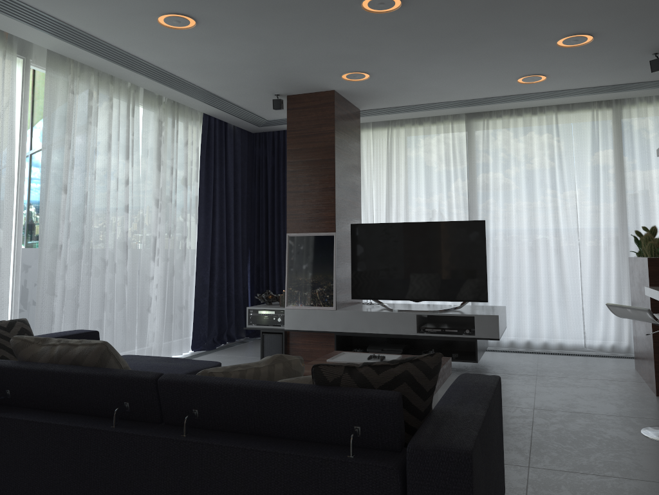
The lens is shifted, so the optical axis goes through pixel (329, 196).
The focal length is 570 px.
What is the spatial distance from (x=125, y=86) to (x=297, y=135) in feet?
5.31

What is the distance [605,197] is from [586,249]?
0.56 meters

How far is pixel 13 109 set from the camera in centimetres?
409

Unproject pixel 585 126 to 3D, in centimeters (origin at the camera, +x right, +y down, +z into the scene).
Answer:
(268, -73, 594)

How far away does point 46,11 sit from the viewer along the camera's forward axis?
3614 millimetres

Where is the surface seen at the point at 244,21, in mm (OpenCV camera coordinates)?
(-569, -1167, 3796)

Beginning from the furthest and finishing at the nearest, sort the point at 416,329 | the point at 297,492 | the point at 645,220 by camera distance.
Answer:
the point at 645,220 > the point at 416,329 > the point at 297,492

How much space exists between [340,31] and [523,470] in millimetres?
2891

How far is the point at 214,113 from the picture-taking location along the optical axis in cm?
622

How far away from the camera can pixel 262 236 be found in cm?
709

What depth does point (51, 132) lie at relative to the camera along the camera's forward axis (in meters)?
4.33

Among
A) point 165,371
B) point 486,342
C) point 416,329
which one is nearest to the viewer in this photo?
point 165,371

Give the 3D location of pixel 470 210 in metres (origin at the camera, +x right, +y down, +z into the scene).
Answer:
(1.56, 0.15, 6.27)

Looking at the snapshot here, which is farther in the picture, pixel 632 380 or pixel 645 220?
pixel 645 220

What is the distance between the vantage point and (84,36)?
158 inches

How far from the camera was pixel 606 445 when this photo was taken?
2980mm

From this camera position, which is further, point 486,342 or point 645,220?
point 645,220

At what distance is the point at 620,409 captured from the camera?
365 cm

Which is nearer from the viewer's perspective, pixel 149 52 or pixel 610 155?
pixel 149 52

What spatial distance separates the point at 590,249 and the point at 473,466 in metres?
4.96

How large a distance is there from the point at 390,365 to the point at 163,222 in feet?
13.9

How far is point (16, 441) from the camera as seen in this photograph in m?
1.98

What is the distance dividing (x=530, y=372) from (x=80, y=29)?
441 centimetres
